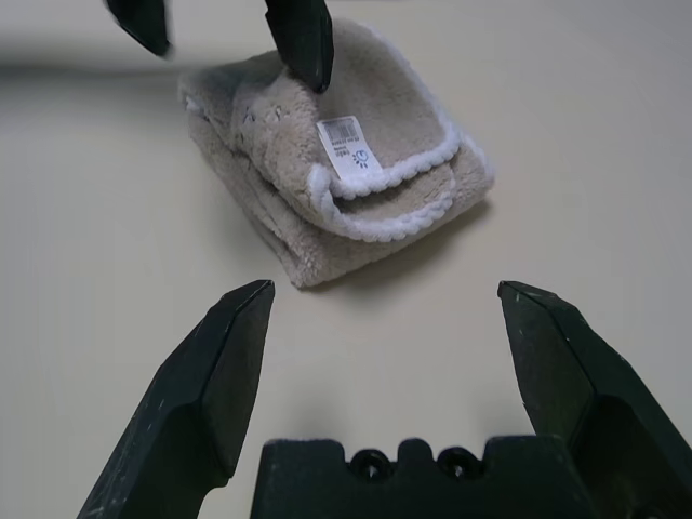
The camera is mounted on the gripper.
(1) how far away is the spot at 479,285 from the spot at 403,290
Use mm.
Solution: 43
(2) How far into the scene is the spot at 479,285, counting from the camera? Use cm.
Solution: 22.9
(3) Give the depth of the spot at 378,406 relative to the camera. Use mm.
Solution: 181
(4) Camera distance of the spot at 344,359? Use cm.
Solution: 19.2
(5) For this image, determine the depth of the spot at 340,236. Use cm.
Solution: 20.1
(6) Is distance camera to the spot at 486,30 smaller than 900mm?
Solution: Yes
